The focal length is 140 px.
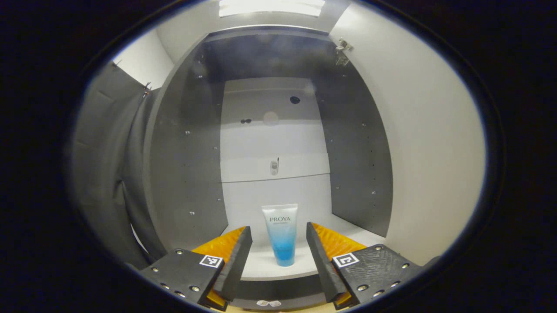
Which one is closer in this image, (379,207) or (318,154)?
(379,207)

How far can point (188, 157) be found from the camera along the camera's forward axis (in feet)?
0.757

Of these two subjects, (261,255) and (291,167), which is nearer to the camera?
(261,255)

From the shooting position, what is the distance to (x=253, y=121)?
483 mm

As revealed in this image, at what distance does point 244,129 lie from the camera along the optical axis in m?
0.475

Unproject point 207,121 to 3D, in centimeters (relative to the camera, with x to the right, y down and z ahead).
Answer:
(-19.2, -11.7, 33.6)

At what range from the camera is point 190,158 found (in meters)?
0.238

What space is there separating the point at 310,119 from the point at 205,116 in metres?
0.373

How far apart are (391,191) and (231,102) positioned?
1.935 feet

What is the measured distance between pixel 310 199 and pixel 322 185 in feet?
0.222

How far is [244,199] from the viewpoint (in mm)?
432

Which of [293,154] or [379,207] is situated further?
[293,154]

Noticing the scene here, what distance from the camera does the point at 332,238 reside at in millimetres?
101

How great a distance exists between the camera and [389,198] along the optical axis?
0.184 metres

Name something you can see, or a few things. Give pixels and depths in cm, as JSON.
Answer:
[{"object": "tube", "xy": [281, 234], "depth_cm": 18.1}, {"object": "cabinet", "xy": [187, 165], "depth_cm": 22.4}]

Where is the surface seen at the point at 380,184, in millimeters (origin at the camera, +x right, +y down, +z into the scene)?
(205, 58, 214)

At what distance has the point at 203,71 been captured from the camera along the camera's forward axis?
25.9 centimetres

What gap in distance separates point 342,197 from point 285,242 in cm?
27.2
